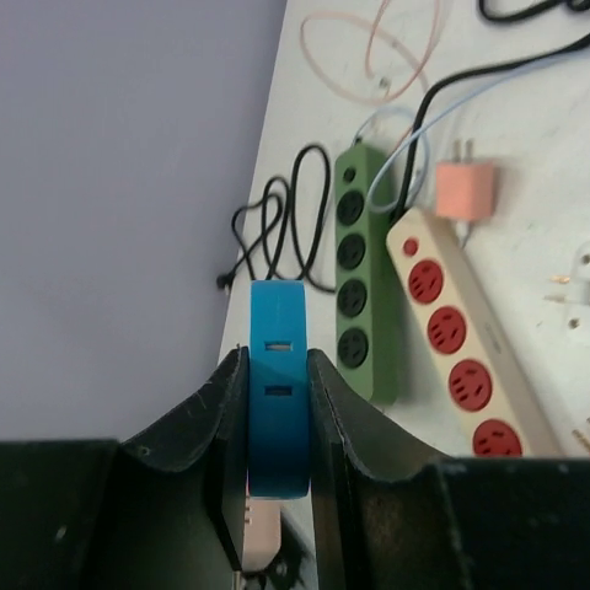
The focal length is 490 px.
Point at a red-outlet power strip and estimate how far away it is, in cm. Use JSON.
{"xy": [502, 417], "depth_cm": 31.3}
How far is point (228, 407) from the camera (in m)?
0.10
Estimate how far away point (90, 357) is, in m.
0.77
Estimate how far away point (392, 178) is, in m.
0.47
